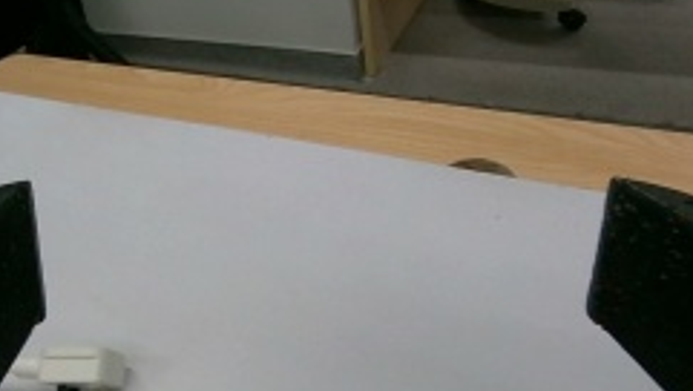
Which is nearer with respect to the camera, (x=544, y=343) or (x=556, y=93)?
(x=544, y=343)

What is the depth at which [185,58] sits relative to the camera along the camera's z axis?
1.749 metres

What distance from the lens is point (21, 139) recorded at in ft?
1.612

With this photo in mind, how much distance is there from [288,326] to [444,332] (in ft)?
0.257

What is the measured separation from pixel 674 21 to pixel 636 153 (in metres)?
1.456

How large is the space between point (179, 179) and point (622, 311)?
370mm

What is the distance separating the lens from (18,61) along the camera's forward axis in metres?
0.649

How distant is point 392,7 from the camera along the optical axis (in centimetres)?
167.6

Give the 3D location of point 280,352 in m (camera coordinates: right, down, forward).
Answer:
(-0.034, 0.079, 0.319)

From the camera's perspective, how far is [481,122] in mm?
479

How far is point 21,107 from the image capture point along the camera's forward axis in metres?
0.533

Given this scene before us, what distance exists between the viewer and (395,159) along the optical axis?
42.6cm

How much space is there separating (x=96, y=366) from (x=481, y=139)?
303 millimetres

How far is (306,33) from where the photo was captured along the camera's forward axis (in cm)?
159.7

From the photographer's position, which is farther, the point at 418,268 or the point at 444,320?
the point at 418,268

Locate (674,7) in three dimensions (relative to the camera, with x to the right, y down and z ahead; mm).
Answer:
(846, -495, 1729)

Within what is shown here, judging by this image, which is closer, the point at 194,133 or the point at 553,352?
the point at 553,352
